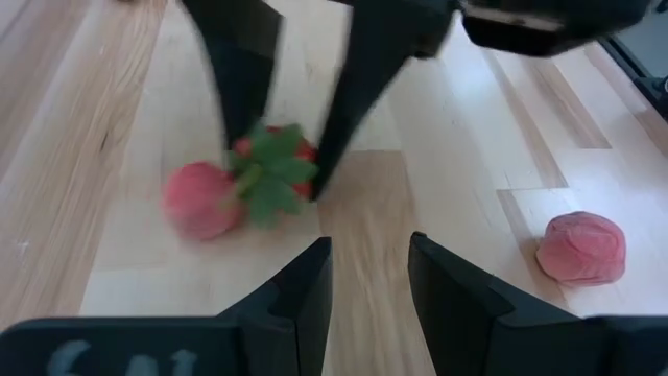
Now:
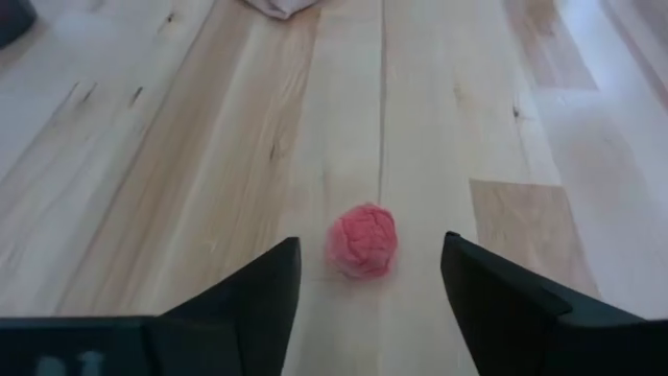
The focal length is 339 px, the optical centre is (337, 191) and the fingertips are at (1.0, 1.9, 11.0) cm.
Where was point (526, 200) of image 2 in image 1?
[366, 166]
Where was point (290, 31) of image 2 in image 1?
[135, 11]
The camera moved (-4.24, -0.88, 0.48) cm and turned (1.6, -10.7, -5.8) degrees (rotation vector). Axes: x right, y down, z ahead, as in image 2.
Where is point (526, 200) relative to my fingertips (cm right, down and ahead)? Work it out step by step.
Match in image 1: (366, 166)
Lens distortion: small
With the camera's turn undone = (366, 166) rotated by (-1.6, 10.7, 5.8) degrees = (433, 181)
Disparity in x = 433 - 526 = -93 px
Pixels from centre = 433 - 337 = 96 px
Depth = (focal length * move right - pixels from centre * move ahead) / disparity = (339 * (-4.24) - 96 * 0.48) / (-93) = (-1437.36 - 46.08) / (-93) = -1483.44 / (-93) = 16.0 cm
Right of the camera = (x - centre x) * depth / focal length = (526 - 337) * 16.0 / 339 = 8.9 cm
Down from the camera = (y - centre y) * depth / focal length = (200 - 191) * 16.0 / 339 = 0.4 cm
Offset = (right, down, depth) - fingertips = (8.9, 0.4, 16.0) - (1.0, 1.9, 11.0) = (7.9, -1.5, 5.0) cm
Between the fingers? no
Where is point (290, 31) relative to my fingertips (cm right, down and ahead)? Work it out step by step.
Match in image 1: (135, 11)
Lens distortion: small
With the camera's turn undone = (135, 11) rotated by (-1.6, 10.7, 5.8) degrees = (231, 22)
Disparity in x = 231 - 290 = -59 px
Pixels from centre = 231 - 337 = -106 px
Depth = (focal length * move right - pixels from centre * move ahead) / disparity = (339 * (-4.24) - (-106) * 0.48) / (-59) = (-1437.36 - (-50.88)) / (-59) = -1386.48 / (-59) = 23.5 cm
Right of the camera = (x - centre x) * depth / focal length = (290 - 337) * 23.5 / 339 = -3.3 cm
Down from the camera = (y - centre y) * depth / focal length = (31 - 191) * 23.5 / 339 = -11.1 cm
Offset = (right, down, depth) - fingertips = (-3.3, -11.1, 23.5) - (1.0, 1.9, 11.0) = (-4.3, -13.0, 12.5) cm
Between the fingers? no
